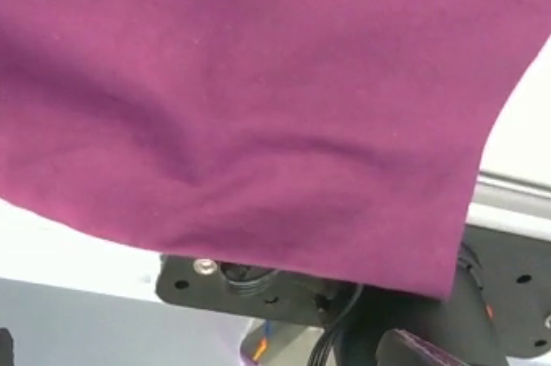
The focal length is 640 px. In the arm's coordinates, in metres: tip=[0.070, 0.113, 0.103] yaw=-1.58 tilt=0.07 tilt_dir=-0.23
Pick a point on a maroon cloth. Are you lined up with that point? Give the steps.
Maroon cloth: pixel (258, 63)
Going straight down, the gripper lands at: (193, 110)
Offset right in the picture: about 0.021 m
Offset up in the picture: about 0.018 m
Picture right, in the arm's axes = (cos(yaw), sin(yaw)) = (cos(-1.58), sin(-1.58)) = (-0.009, -1.000)
Picture up, in the arm's axes = (-sin(yaw), cos(yaw)) = (1.000, -0.009)
Move = offset right * picture right + offset up * picture up = 0.021 * (-0.009, -1.000) + 0.018 * (1.000, -0.009) = (0.018, -0.021) m
Goal = tip + move = (0.070, 0.113) + (0.018, -0.021) = (0.088, 0.092) m
Length of the move = sqrt(0.018^2 + (-0.021)^2) = 0.028 m
Lined up (within 0.02 m)? 0.028 >= 0.02, so no
